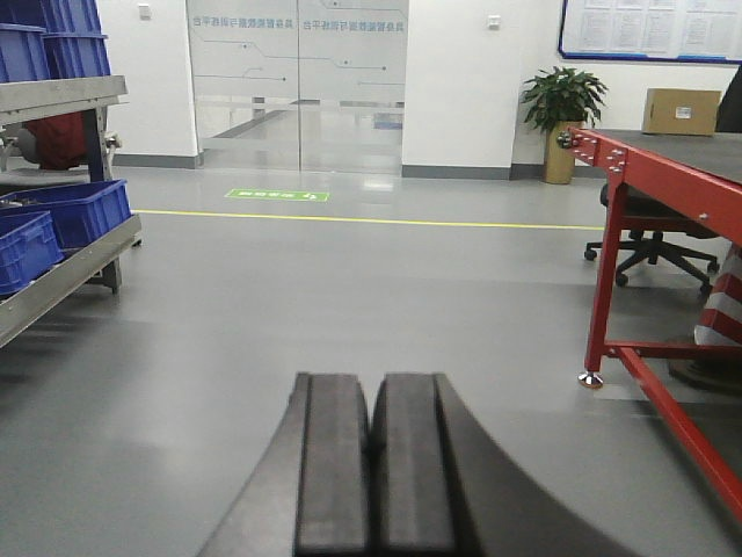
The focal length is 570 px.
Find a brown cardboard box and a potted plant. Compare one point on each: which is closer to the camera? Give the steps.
Brown cardboard box: at (674, 110), depth ≈ 195.4 cm
Potted plant: at (565, 95), depth ≈ 455.6 cm
Depths: 195.4 < 455.6
Closer to the camera: brown cardboard box
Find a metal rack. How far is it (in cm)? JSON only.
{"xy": [29, 99], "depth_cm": 156.6}
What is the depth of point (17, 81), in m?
1.547
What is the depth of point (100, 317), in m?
2.253
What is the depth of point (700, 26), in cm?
473.1
